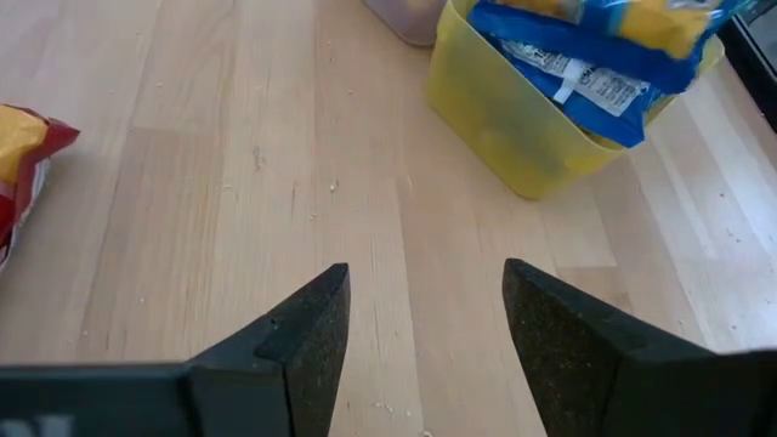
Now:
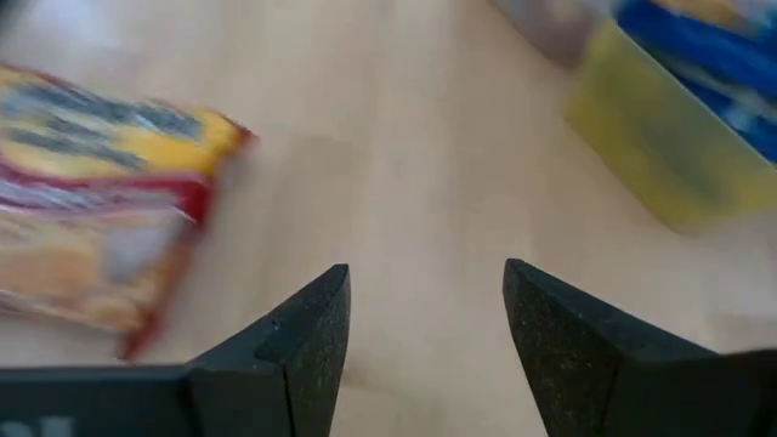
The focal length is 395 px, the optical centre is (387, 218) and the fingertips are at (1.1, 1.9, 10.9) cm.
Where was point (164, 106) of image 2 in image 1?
out of view
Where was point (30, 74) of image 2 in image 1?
out of view
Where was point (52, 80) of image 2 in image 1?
out of view
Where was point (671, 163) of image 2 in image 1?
[517, 139]
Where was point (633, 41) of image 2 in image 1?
[470, 26]
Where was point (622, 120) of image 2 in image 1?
[473, 102]
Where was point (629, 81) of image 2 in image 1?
[474, 65]
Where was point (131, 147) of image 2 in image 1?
out of view
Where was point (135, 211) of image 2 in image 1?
out of view
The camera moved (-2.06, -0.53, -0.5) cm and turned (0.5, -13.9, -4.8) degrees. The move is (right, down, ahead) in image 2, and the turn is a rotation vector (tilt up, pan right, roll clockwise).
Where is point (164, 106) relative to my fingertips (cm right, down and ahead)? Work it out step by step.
Match in image 1: out of view, so can't triangulate
Depth by eye ≈ 18.3 cm
Right of the camera ≈ -10.5 cm
Down from the camera ≈ -5.3 cm
From the fingertips = (right, down, depth) − fingertips = (-10.5, -5.3, 18.3) − (1.1, 1.9, 10.9) = (-11.6, -7.2, 7.4) cm
Is that point where the fingertips would close? no
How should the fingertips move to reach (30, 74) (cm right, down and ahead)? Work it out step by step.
Match in image 1: out of view, so can't triangulate
Depth by eye ≈ 18.3 cm
Right of the camera ≈ -16.7 cm
Down from the camera ≈ -6.7 cm
From the fingertips = (right, down, depth) − fingertips = (-16.7, -6.7, 18.3) − (1.1, 1.9, 10.9) = (-17.8, -8.6, 7.4) cm
Is that point where the fingertips would close? no
